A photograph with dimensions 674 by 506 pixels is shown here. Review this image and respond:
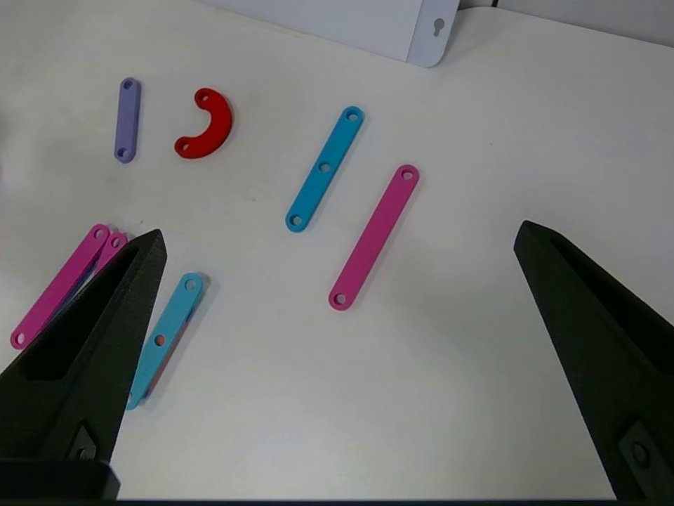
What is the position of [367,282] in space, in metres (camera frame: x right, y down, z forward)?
(0.023, 0.023, 0.359)

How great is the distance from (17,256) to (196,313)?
0.195m

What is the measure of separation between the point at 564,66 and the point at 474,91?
73 mm

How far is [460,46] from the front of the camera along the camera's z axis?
400 millimetres

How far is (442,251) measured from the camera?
35.7 cm

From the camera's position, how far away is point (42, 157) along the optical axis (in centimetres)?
43.4

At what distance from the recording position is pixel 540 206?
0.357 m

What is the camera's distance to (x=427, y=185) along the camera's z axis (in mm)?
373

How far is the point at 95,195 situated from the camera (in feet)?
1.356

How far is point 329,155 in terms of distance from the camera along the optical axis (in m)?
0.383

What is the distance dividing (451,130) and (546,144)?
0.073 metres

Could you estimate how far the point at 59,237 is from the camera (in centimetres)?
40.7

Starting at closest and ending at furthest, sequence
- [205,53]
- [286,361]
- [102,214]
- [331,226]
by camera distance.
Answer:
[286,361], [331,226], [102,214], [205,53]

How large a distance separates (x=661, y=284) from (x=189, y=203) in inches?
14.50

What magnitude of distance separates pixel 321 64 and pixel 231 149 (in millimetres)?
113

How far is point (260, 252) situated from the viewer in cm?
37.7

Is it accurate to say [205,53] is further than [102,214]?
Yes

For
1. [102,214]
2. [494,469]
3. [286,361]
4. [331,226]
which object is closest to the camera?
[494,469]

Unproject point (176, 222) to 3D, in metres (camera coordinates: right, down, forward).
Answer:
(-0.142, -0.027, 0.394)

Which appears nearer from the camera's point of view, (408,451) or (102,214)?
(408,451)

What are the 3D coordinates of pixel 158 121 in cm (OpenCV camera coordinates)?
(-17.1, -12.5, 42.5)

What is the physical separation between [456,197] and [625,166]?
4.90 inches
